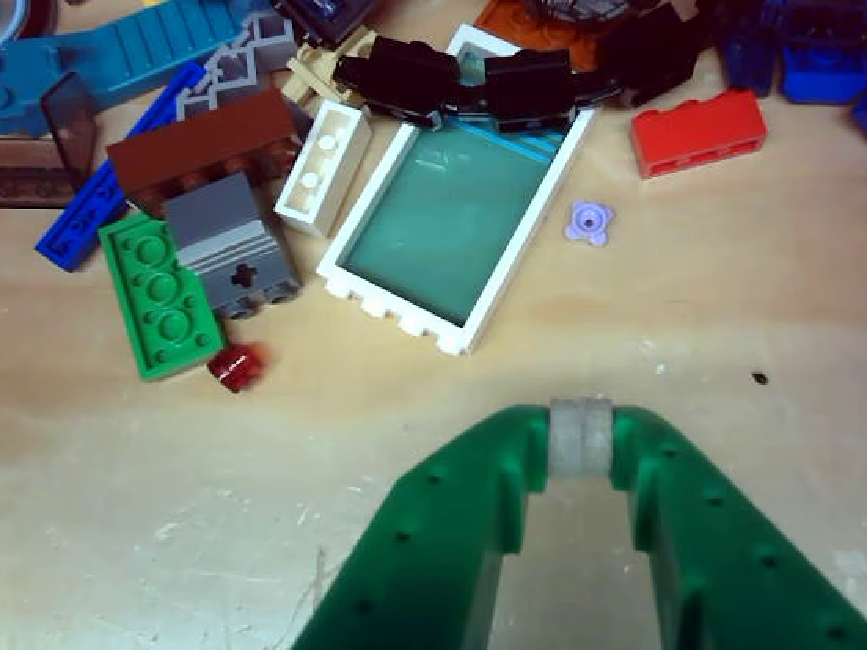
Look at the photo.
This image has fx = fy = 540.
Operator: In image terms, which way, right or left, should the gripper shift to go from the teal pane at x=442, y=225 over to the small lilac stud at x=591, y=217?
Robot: right
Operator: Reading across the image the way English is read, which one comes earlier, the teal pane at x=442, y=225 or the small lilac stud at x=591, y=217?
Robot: the teal pane
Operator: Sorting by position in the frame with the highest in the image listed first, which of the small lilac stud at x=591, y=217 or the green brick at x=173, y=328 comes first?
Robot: the small lilac stud
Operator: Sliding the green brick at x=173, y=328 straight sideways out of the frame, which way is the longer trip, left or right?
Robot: right
